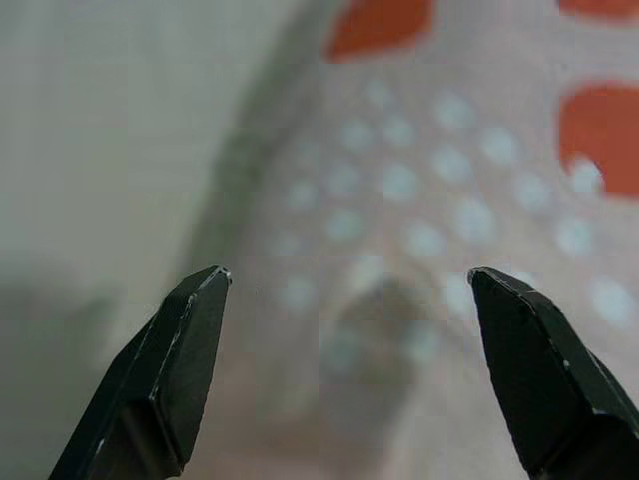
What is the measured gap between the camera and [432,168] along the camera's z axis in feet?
0.50

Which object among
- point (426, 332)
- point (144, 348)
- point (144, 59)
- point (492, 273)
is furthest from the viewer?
point (144, 59)

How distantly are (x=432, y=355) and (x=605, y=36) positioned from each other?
0.14 metres

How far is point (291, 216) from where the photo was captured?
170 millimetres

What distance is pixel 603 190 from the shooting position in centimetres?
14.4

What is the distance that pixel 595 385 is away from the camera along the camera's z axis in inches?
2.72

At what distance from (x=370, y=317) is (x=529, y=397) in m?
0.07

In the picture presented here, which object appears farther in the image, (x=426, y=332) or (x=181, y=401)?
(x=426, y=332)

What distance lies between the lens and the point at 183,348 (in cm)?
7.9

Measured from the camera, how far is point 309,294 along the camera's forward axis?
0.513 feet

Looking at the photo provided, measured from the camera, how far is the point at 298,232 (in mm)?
169

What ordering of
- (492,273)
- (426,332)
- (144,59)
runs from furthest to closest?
(144,59) → (426,332) → (492,273)

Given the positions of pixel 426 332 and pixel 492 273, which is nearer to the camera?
pixel 492 273

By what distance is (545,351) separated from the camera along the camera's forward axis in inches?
3.05

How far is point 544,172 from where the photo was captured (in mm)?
147

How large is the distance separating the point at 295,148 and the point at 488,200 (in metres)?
0.08

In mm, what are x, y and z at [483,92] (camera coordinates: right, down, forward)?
(61, -55, 152)

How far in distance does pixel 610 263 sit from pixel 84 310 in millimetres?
243

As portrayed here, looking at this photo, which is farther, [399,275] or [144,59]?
[144,59]

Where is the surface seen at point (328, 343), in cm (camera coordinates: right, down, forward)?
(0.2, 3.7, 14.4)

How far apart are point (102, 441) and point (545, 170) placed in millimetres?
154

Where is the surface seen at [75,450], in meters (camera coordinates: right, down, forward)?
(-0.038, 0.032, 0.061)

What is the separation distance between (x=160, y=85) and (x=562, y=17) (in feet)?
0.86
